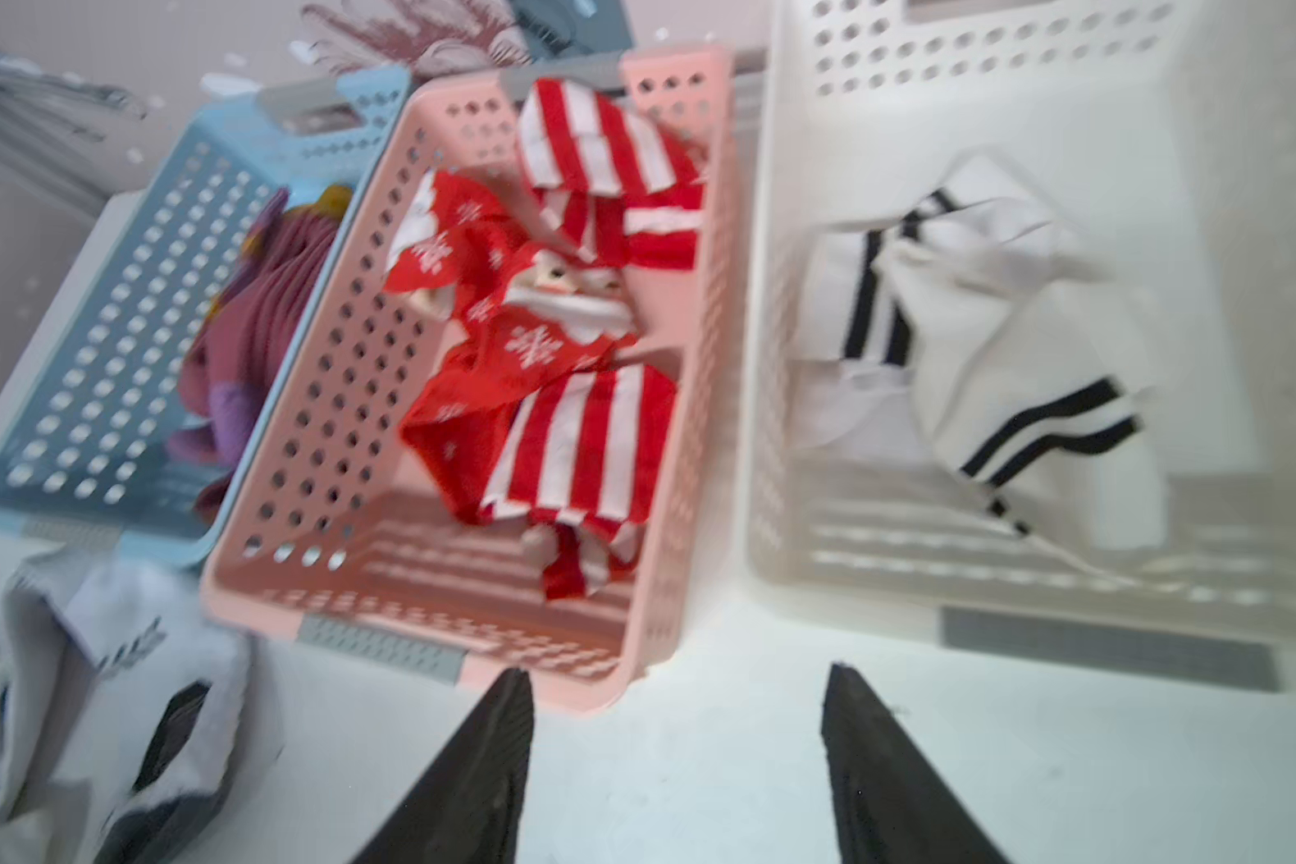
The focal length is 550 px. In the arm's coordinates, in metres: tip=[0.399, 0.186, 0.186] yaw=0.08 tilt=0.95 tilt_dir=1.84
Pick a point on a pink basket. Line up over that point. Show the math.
Pink basket: at (344, 544)
Where the gripper would land: (775, 686)
Gap right in the image ≈ -0.230 m
Gap up in the image ≈ 0.064 m
Image right, in the arm's axes = (cos(yaw), sin(yaw)) = (cos(0.08), sin(0.08)) = (0.997, 0.080)
Image up, in the arm's axes = (-sin(yaw), cos(yaw)) = (-0.080, 0.997)
Move = gap right × image right + gap up × image up = -0.230 × (0.997, 0.080) + 0.064 × (-0.080, 0.997) = (-0.234, 0.045) m
Target = tip + move = (0.399, 0.186) + (-0.234, 0.045) = (0.165, 0.231) m
Length of the move = √((-0.234)² + 0.045²) = 0.238 m
Lined up before moving (within 0.02 m)? 0.238 ≥ 0.02, so no
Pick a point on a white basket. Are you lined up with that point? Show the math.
White basket: at (1170, 96)
Where the gripper would land: (775, 686)
Gap right in the image ≈ 0.227 m
Gap up in the image ≈ 0.257 m
Image right, in the arm's axes = (cos(yaw), sin(yaw)) = (cos(0.08), sin(0.08)) = (0.997, 0.080)
Image up, in the arm's axes = (-sin(yaw), cos(yaw)) = (-0.080, 0.997)
Move = gap right × image right + gap up × image up = 0.227 × (0.997, 0.080) + 0.257 × (-0.080, 0.997) = (0.206, 0.274) m
Target = tip + move = (0.399, 0.186) + (0.206, 0.274) = (0.605, 0.460) m
Length of the move = √(0.206² + 0.274²) = 0.343 m
Lined up (within 0.02 m)? 0.343 ≥ 0.02, so no
